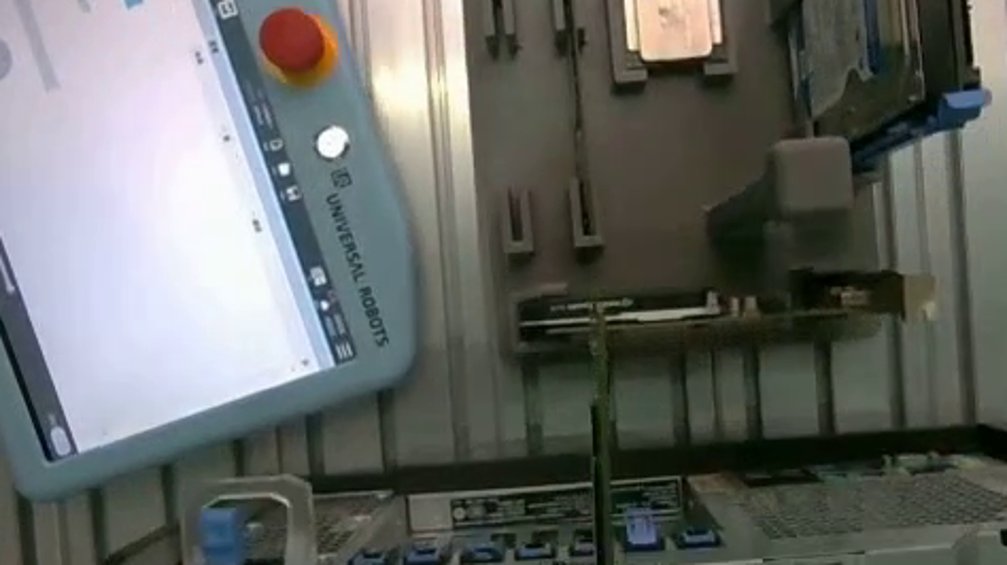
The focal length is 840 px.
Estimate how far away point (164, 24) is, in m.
0.417
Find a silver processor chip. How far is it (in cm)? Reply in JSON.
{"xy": [672, 13], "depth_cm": 43.3}
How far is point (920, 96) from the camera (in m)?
0.305
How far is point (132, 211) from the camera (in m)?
0.419
